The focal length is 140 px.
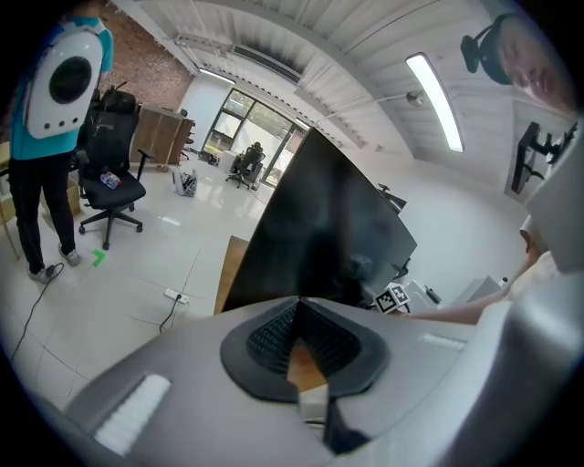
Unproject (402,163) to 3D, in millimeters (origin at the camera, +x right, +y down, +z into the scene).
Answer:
(2220, -1386, 2241)

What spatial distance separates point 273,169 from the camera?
4.974m

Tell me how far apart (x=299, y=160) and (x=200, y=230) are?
5.718 feet

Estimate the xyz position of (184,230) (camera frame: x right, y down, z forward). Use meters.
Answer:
(-1.245, -0.008, 1.325)

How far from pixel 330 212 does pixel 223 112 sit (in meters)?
5.845

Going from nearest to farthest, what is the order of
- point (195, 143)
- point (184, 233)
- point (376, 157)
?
point (184, 233), point (376, 157), point (195, 143)

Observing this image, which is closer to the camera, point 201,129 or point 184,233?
point 184,233

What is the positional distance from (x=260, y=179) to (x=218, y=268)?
4471mm

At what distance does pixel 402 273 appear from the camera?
1.574 metres

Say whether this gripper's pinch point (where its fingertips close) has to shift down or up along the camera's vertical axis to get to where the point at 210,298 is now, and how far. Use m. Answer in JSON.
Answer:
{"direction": "down", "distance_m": 0.483}

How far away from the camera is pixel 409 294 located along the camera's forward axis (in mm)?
781

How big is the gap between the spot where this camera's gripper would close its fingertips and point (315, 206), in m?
0.132

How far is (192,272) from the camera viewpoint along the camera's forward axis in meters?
1.016

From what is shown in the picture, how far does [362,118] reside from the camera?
2291 millimetres

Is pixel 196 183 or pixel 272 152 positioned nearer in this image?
pixel 196 183

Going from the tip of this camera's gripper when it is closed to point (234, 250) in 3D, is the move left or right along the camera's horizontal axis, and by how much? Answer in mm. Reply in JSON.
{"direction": "left", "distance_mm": 257}

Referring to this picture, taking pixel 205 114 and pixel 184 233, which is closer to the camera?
pixel 184 233

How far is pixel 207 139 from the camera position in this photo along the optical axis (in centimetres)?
389.5

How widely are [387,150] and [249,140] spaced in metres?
4.350

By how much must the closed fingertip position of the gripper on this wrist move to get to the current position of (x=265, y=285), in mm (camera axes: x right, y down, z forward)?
(-59, 44, 126)

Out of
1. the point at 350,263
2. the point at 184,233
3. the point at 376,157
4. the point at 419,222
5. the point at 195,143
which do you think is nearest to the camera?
the point at 350,263

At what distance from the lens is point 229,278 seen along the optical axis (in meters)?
0.422

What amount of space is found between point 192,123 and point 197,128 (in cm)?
274.9

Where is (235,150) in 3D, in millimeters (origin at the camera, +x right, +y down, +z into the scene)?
(-2107, -2913, 4321)

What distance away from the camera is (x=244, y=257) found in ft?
0.661

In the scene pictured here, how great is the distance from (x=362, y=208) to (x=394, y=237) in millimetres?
186

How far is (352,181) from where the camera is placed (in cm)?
20.9
